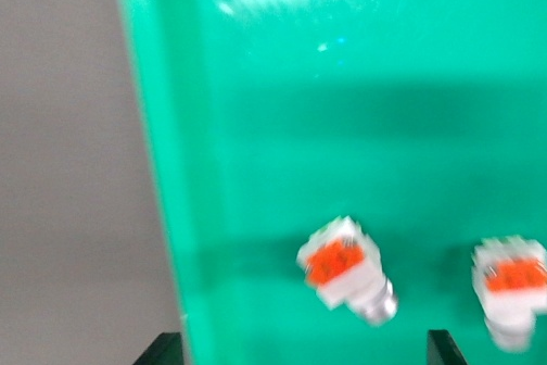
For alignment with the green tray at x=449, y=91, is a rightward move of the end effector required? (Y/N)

Y

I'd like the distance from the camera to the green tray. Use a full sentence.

The depth of the green tray is 0.225 m.

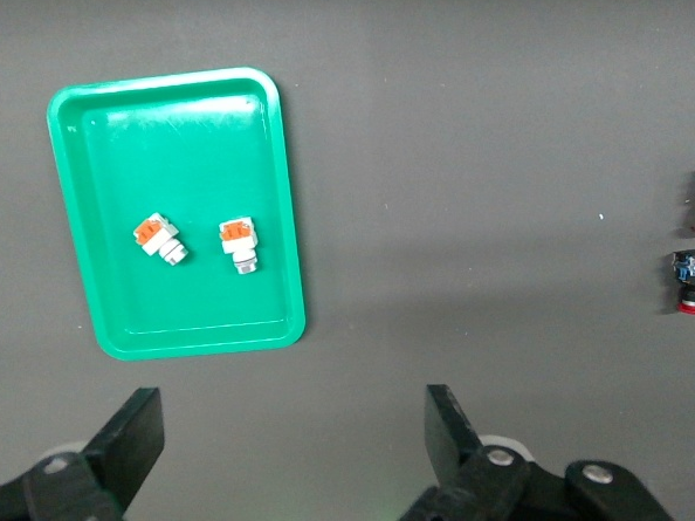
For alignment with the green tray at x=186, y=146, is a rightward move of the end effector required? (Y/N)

N

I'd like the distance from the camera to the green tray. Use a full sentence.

The depth of the green tray is 0.541 m.

